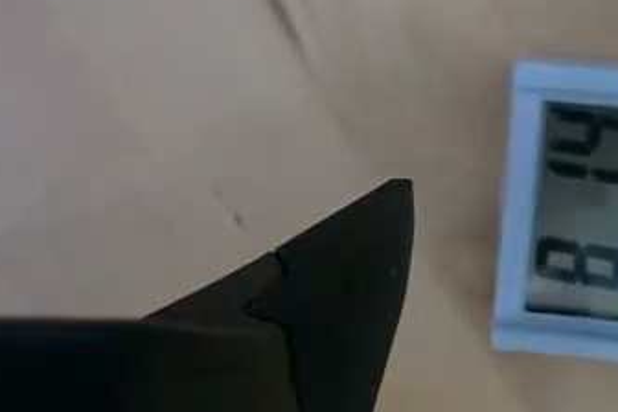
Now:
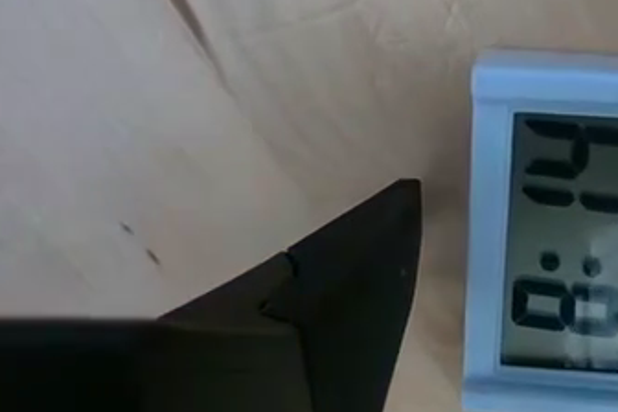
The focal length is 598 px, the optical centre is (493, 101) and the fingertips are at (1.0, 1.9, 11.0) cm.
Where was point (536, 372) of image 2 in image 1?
[553, 317]
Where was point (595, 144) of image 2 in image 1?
[605, 128]
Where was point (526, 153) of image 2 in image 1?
[552, 134]
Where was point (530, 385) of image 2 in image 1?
[548, 327]
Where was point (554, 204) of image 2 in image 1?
[572, 176]
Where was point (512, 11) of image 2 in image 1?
[540, 23]
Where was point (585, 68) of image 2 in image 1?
[599, 70]
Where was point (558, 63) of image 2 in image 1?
[577, 65]
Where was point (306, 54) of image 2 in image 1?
[378, 54]
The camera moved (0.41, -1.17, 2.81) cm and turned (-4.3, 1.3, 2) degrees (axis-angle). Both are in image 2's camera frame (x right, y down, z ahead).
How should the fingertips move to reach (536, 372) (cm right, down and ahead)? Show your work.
Match in image 1: (553, 317)
Lens distortion: small
With the camera's turn undone = (553, 317) rotated by (4.3, -1.3, -2) degrees = (545, 265)
Disparity in y = 265 - 372 = -107 px
Pixels from centre = 265 - 101 = 164 px
Depth = (focal length × move down - pixels from centre × move ahead) / disparity = (598 × (-1.17) - 164 × 2.81) / (-107) = (-699.66 - 460.84) / (-107) = -1160.5 / (-107) = 10.8 cm
Right of the camera = (x - centre x) × depth / focal length = (536 - 493) × 10.8 / 598 = 0.8 cm
Down from the camera = (y - centre y) × depth / focal length = (372 - 101) × 10.8 / 598 = 4.9 cm
From the fingertips = (right, down, depth) - fingertips = (0.8, 4.9, 10.8) - (1.0, 1.9, 11.0) = (-0.2, 3.0, -0.2) cm
Between the fingers? no
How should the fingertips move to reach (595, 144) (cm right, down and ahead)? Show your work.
Match in image 1: (605, 128)
Lens distortion: small
With the camera's turn undone = (605, 128) rotated by (4.3, -1.3, -2) degrees = (591, 79)
Disparity in y = 79 - 144 = -65 px
Pixels from centre = 79 - 101 = -22 px
Depth = (focal length × move down - pixels from centre × move ahead) / disparity = (598 × (-1.17) - (-22) × 2.81) / (-65) = (-699.66 - (-61.82)) / (-65) = -637.84 / (-65) = 9.8 cm
Right of the camera = (x - centre x) × depth / focal length = (595 - 493) × 9.8 / 598 = 1.7 cm
Down from the camera = (y - centre y) × depth / focal length = (144 - 101) × 9.8 / 598 = 0.7 cm
From the fingertips = (right, down, depth) - fingertips = (1.7, 0.7, 9.8) - (1.0, 1.9, 11.0) = (0.7, -1.2, -1.2) cm
Between the fingers? maybe
